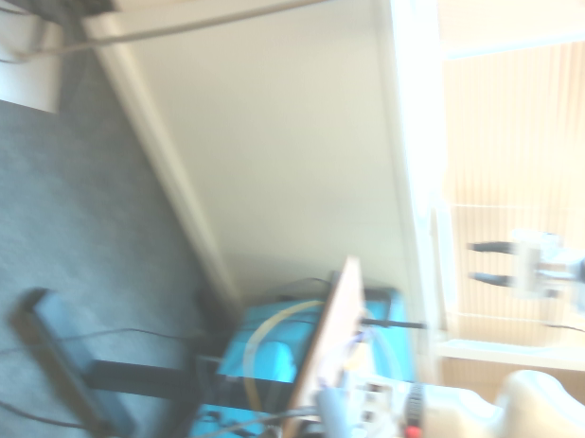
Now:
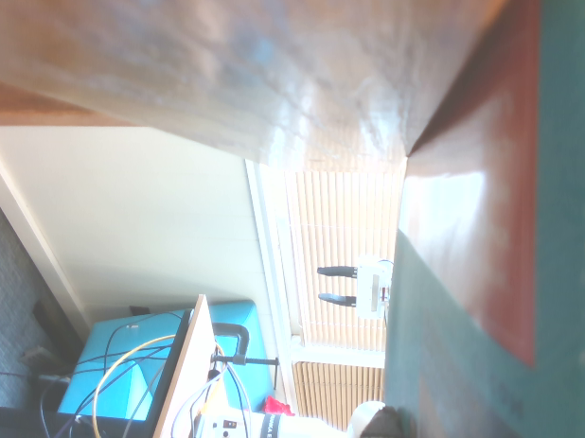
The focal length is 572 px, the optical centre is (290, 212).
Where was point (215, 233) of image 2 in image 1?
[357, 218]
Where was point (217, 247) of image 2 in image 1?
[359, 232]
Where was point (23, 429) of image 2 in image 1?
[187, 389]
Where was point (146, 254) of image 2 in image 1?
[292, 241]
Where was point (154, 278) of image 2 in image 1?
[300, 265]
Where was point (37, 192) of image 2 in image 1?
[195, 182]
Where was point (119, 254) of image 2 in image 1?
[267, 241]
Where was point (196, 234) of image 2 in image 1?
[339, 219]
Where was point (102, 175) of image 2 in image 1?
[251, 163]
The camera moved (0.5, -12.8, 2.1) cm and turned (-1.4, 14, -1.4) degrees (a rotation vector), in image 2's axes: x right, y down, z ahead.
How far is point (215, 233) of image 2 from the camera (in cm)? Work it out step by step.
Same point in image 1: (357, 218)
Lens distortion: small
Without the rotation = (357, 218) rotated by (1.4, -14, 1.4) degrees = (217, 204)
Parallax in y = 204 - 233 = -29 px
Pixels from centre = 204 - 212 = -8 px
Depth = (focal length · move down - pixels from centre · move ahead) / parallax = (572 · (-12.8) - (-8) · 2.1) / (-29) = (-7321.6 - (-16.8)) / (-29) = -7304.8 / (-29) = 251.9 cm
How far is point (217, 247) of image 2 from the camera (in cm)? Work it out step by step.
Same point in image 1: (359, 232)
Lens distortion: small
Without the rotation = (359, 232) rotated by (1.4, -14, 1.4) degrees = (218, 218)
Parallax in y = 218 - 247 = -29 px
Pixels from centre = 218 - 212 = 6 px
Depth = (focal length · move down - pixels from centre · move ahead) / parallax = (572 · (-12.8) - 6 · 2.1) / (-29) = (-7321.6 - 12.6) / (-29) = -7334.2 / (-29) = 252.9 cm
